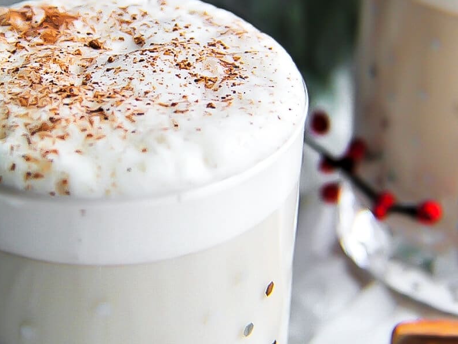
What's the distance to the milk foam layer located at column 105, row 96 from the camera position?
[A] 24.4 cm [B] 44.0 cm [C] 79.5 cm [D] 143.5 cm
[A] 24.4 cm
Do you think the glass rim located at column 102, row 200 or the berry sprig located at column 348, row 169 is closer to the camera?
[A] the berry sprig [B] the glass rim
[B] the glass rim
